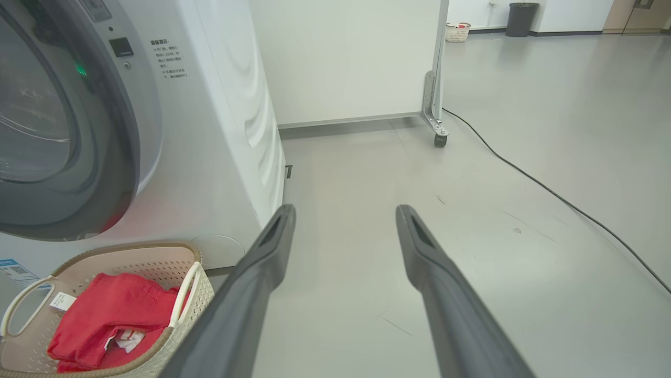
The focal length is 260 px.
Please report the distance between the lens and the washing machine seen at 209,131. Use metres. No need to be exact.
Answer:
Somewhere near 0.36 m.
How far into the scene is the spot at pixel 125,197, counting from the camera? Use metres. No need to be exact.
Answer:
Close to 0.33 m.
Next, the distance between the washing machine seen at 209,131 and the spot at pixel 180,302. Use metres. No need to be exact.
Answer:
They're about 0.24 m apart.
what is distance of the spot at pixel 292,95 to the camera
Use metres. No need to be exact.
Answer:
It's 0.92 m away.
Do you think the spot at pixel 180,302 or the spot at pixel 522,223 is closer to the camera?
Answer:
Pretty sure it's the spot at pixel 180,302.
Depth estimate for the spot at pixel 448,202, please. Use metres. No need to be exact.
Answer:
0.70 m or so.
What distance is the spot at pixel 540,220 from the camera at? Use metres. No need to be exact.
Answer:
Maybe 0.62 m.
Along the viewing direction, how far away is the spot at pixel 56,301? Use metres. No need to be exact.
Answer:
Close to 0.41 m.
